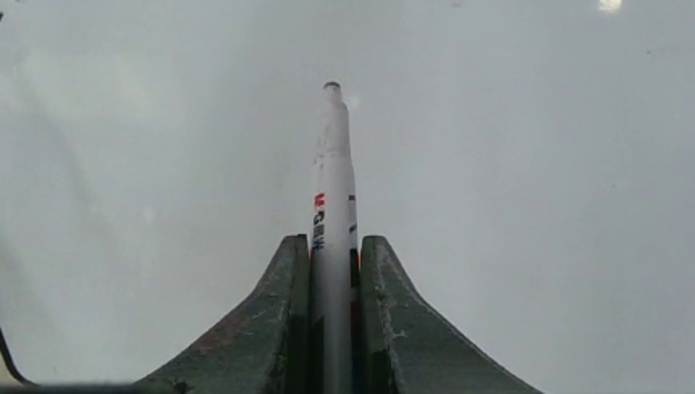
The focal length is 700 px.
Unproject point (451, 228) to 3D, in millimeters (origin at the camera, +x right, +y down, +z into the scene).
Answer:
(52, 15, 347)

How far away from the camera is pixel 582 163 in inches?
12.53

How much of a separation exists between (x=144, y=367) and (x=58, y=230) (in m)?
0.102

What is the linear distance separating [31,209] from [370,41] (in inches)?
8.16

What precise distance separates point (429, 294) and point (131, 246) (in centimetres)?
16.1

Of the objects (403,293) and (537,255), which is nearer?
(403,293)

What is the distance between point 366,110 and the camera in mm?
319

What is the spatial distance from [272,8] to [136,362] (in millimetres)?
238

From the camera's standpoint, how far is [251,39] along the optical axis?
0.308 metres

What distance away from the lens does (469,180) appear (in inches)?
13.02

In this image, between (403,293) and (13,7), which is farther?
(13,7)

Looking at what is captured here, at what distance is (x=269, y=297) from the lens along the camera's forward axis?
10.2 centimetres

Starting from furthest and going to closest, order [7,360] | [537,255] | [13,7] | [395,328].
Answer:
[7,360] → [537,255] → [13,7] → [395,328]

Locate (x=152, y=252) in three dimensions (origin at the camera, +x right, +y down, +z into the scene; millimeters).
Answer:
(-105, 30, 381)

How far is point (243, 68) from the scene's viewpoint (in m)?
0.316

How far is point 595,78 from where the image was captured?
0.296m

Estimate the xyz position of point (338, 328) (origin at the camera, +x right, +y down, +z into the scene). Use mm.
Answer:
(-1, 19, 105)

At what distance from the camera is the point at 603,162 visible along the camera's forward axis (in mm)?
316

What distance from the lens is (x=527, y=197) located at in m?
0.332

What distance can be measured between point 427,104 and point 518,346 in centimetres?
14.9

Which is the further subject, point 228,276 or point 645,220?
point 228,276

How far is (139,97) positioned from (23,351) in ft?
0.657

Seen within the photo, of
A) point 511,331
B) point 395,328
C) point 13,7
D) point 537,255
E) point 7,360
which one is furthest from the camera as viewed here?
point 7,360
